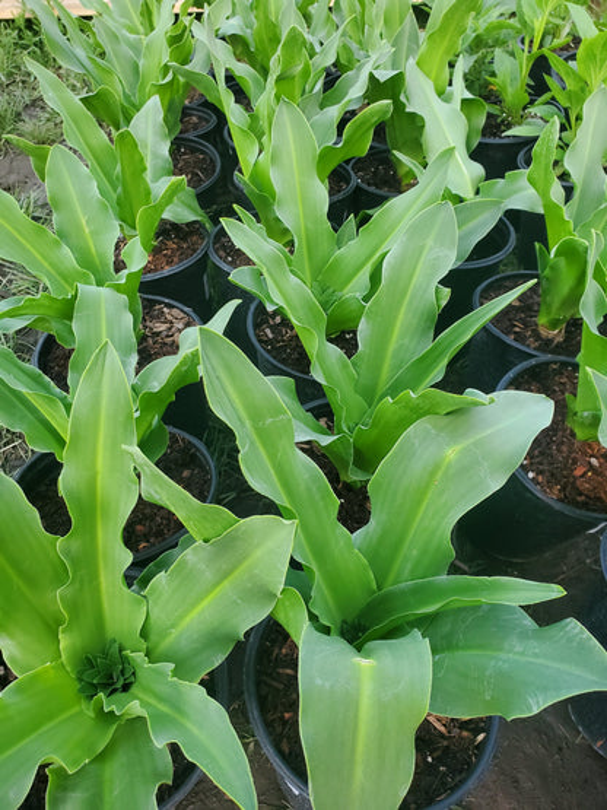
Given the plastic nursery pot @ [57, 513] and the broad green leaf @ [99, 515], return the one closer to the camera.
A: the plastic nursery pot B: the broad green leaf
B
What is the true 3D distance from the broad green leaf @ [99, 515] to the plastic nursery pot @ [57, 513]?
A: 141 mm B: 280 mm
B
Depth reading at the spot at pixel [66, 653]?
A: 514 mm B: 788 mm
B
